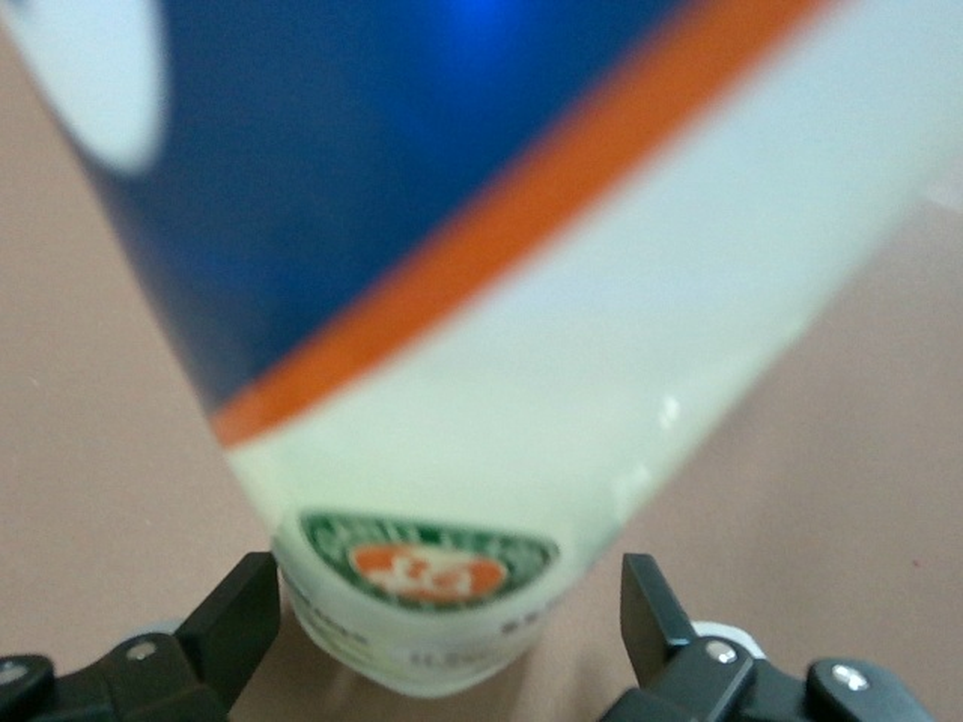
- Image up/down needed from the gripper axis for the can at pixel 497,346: up
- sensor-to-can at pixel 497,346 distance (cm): 9
